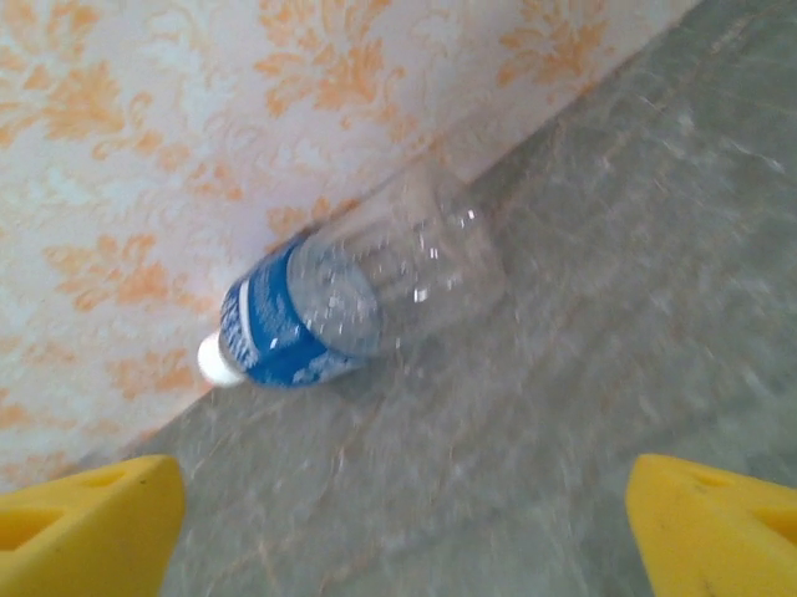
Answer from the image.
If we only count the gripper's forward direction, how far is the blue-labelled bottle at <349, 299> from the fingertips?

approx. 11.9 cm

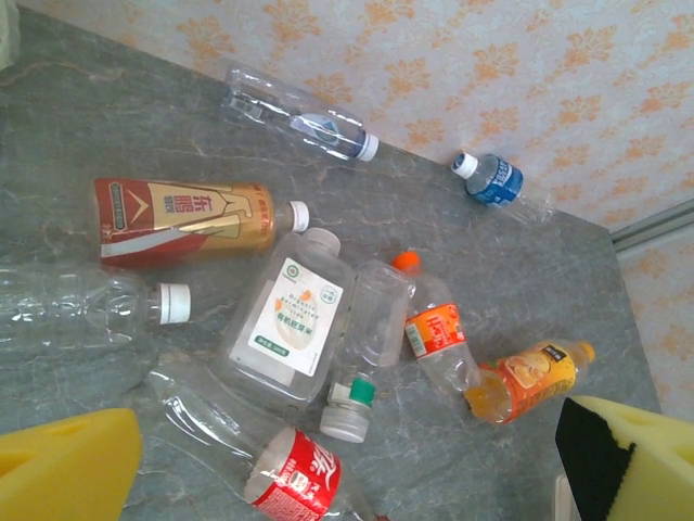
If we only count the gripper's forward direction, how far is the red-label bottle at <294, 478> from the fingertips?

approx. 13.3 cm

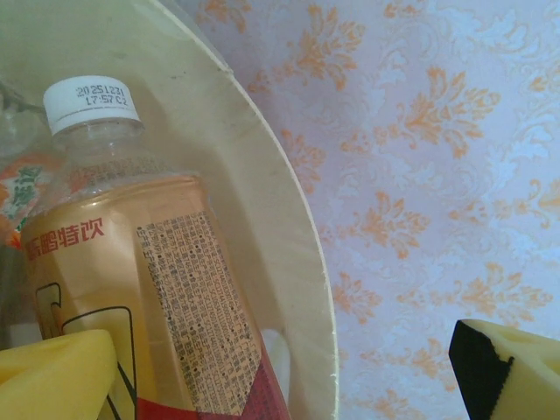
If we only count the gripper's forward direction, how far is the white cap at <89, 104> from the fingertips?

approx. 4.8 cm

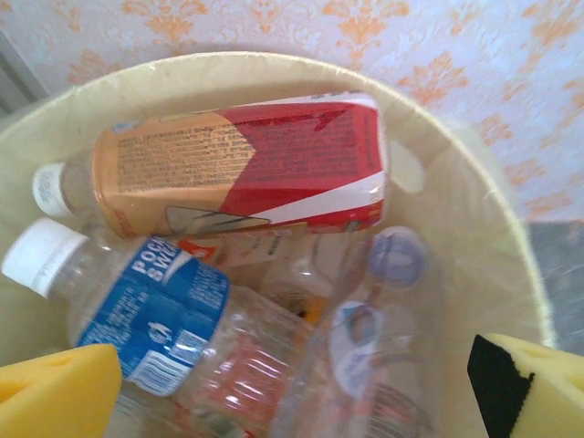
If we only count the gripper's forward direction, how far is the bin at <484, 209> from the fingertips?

approx. 7.9 cm

